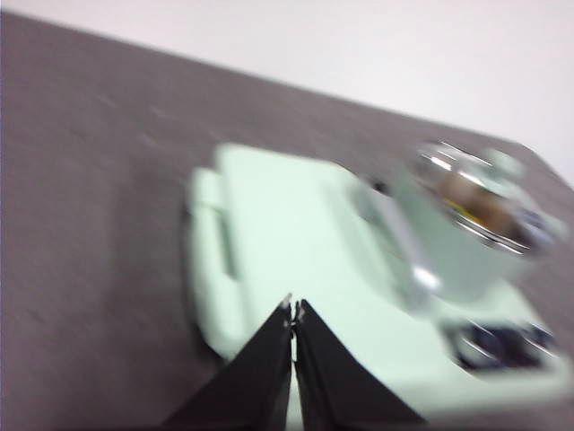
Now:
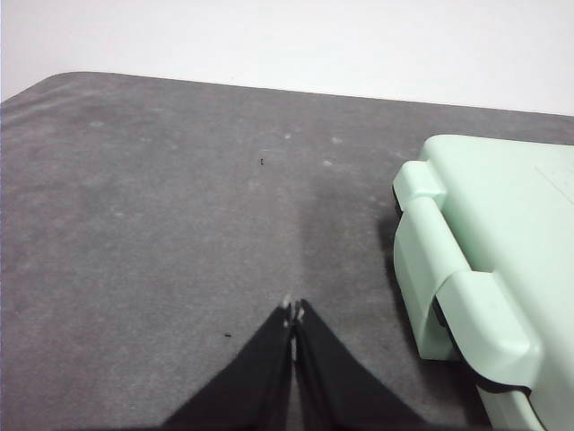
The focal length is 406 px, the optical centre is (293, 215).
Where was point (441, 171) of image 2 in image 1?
[226, 185]
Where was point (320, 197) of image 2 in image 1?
[135, 179]
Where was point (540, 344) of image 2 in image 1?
[247, 332]
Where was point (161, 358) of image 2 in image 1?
out of view
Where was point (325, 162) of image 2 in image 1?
[143, 138]
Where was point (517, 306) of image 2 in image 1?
[242, 305]
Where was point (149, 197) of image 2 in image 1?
out of view
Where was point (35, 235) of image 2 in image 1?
out of view
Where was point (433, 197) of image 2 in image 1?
[214, 207]
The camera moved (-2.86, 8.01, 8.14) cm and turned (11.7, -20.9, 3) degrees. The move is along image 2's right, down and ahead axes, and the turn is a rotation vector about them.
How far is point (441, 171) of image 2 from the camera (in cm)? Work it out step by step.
Same point in image 1: (226, 185)
Lens distortion: small
With the camera's turn undone = (226, 185) rotated by (-11.7, 20.9, -3) degrees = (377, 269)
Shift in y = 269 - 171 = 98 px
Pixels from centre = 269 - 215 = 54 px
Depth = (focal length * move down - pixels from centre * move ahead) / shift = (406 * 8.01 - 54 * 8.14) / 98 = (3252.06 - 439.56) / 98 = 2812.5 / 98 = 28.7 cm
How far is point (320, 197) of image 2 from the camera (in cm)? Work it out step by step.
Same point in image 1: (135, 179)
Lens distortion: small
With the camera's turn undone = (135, 179) rotated by (-11.7, 20.9, -3) degrees = (291, 267)
Shift in y = 267 - 197 = 70 px
Pixels from centre = 267 - 215 = 52 px
Depth = (focal length * move down - pixels from centre * move ahead) / shift = (406 * 8.01 - 52 * 8.14) / 70 = (3252.06 - 423.28) / 70 = 2828.78 / 70 = 40.4 cm
